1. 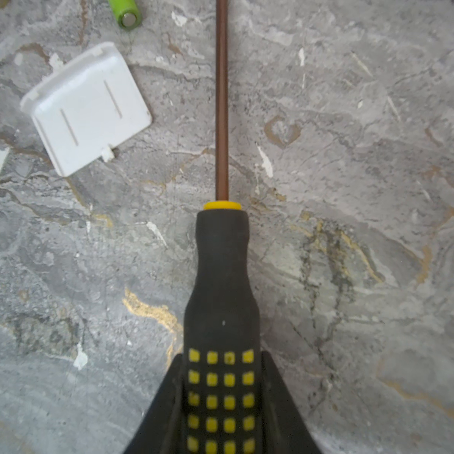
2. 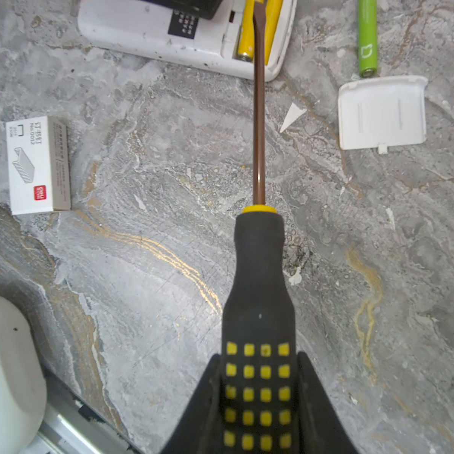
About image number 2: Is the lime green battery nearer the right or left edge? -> right
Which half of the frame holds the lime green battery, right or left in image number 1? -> left
